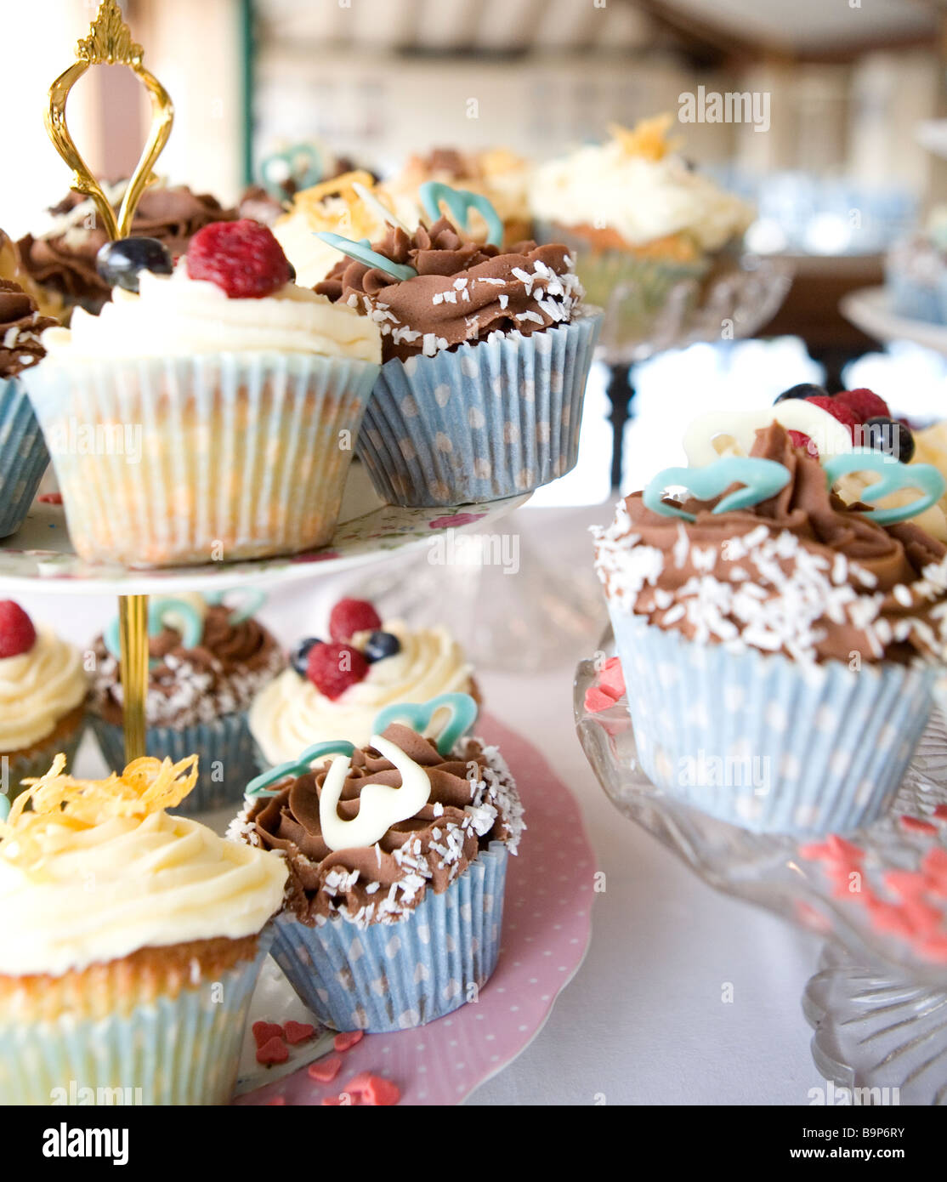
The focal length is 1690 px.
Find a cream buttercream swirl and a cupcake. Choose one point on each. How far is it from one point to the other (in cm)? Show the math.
Cream buttercream swirl: pixel (213, 323), depth ≈ 36.6 cm
Cupcake: pixel (205, 405), depth ≈ 37.1 cm
Difference across the image ≈ 1.7 cm
Depth difference = 37.1 - 36.6 = 0.5 cm
Distance = sqrt(difference across the image^2 + depth difference^2) = sqrt(1.7^2 + 0.5^2) = 1.8 cm
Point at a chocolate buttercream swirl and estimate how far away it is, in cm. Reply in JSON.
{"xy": [403, 846], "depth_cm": 39.5}
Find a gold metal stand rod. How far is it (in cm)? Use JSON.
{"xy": [133, 669], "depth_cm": 43.4}
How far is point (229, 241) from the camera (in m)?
0.368
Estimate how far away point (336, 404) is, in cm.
38.9
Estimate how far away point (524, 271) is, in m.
0.419
